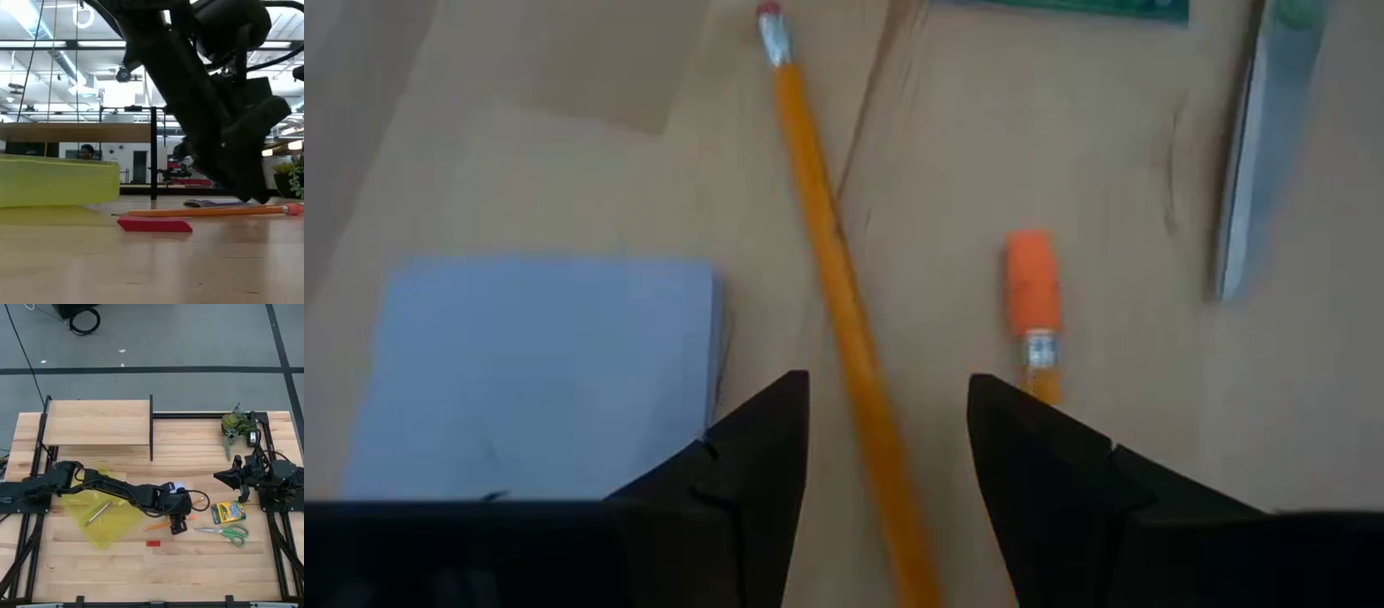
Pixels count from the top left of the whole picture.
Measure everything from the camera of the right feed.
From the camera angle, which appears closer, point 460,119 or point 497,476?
point 497,476

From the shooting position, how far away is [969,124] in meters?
0.139

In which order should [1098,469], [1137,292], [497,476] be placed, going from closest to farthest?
[1098,469]
[497,476]
[1137,292]

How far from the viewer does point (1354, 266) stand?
0.132 meters

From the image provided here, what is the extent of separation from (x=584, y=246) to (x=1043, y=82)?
123mm

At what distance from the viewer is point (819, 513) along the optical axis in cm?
11.6

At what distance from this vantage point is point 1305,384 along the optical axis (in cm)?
12.5

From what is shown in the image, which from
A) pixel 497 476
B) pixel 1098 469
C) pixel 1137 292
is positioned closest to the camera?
pixel 1098 469

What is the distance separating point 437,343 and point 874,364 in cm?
9.4

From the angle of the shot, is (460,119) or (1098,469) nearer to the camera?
(1098,469)

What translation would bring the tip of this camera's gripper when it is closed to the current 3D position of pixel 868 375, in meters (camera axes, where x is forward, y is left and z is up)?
(0.009, 0.006, 0.005)

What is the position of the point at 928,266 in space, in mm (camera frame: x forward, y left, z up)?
(130, -19, 10)

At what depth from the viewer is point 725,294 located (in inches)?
5.00

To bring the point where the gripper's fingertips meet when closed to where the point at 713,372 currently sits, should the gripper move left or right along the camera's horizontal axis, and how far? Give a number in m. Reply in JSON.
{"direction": "left", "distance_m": 0.039}

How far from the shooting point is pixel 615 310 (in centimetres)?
11.6

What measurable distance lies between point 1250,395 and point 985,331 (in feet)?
0.204

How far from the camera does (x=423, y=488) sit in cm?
10.9

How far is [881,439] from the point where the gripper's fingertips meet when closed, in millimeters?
11

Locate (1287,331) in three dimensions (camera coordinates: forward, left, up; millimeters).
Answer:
(127, -103, -5)

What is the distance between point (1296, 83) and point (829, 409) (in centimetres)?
14.5

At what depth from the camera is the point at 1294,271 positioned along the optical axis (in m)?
0.131

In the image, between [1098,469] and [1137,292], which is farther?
[1137,292]

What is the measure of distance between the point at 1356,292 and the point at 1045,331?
3.10 inches

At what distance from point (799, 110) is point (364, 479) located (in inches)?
4.83

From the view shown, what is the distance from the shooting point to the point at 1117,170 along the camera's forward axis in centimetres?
13.6

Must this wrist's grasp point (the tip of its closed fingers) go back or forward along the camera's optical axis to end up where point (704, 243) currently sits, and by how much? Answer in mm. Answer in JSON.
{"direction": "forward", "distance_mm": 21}

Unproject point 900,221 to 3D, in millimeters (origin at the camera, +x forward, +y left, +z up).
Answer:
(132, -13, 21)
